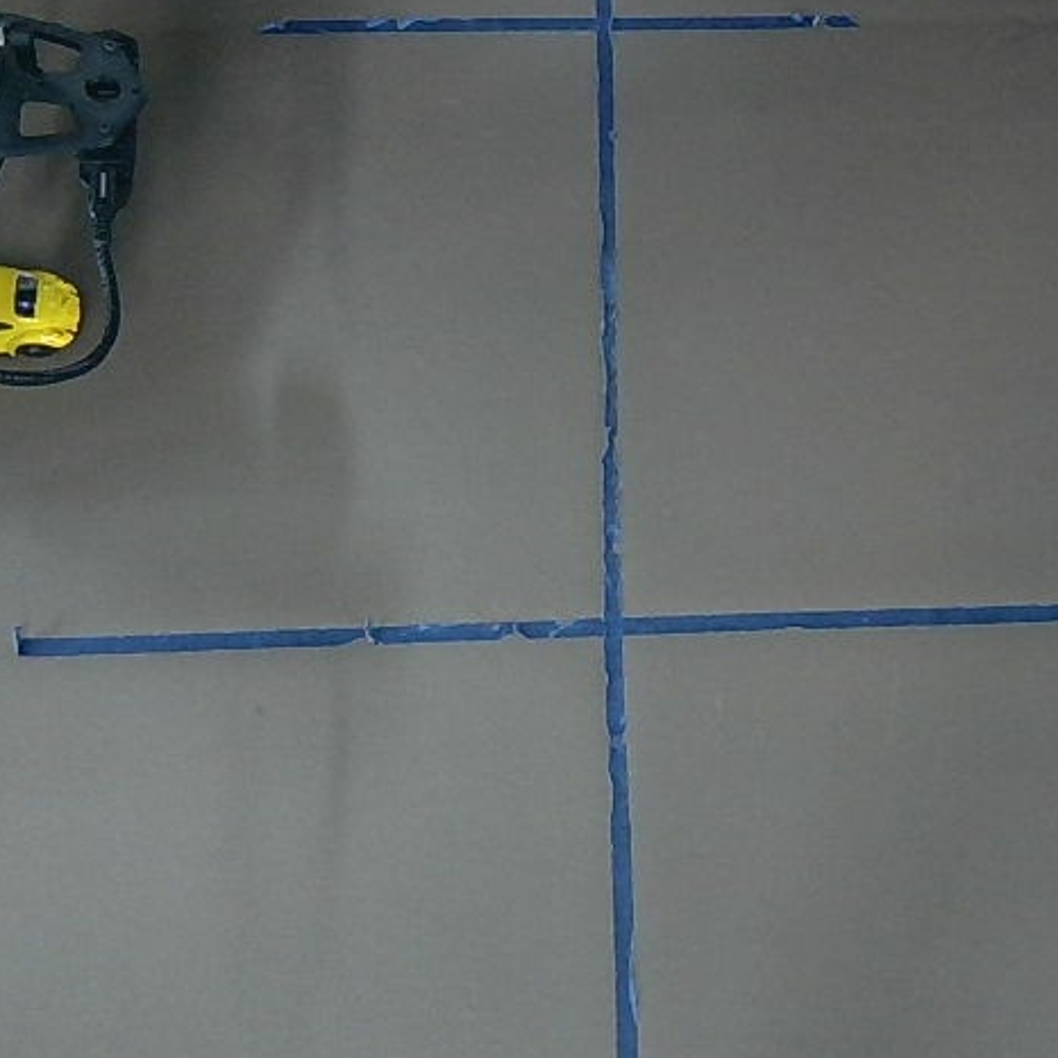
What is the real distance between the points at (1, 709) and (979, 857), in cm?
50.6
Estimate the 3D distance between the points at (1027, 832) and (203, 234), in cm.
57.4
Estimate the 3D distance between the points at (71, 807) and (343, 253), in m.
0.340
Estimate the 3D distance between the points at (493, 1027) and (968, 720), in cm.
28.2
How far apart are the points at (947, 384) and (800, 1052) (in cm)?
37.0
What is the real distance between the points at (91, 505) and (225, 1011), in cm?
27.9
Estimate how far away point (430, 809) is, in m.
0.789
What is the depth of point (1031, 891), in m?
0.786
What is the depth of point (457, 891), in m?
0.776
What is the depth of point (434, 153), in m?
0.953
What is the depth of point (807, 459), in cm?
87.8
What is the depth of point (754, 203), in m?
0.950
